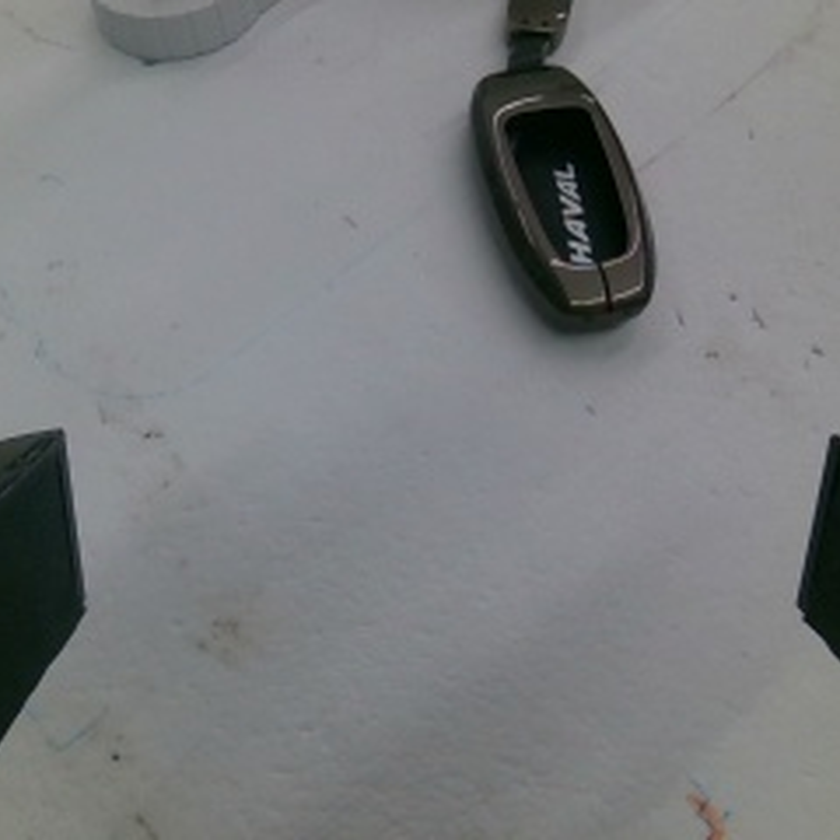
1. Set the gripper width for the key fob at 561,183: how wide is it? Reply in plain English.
I'd estimate 0.038 metres.
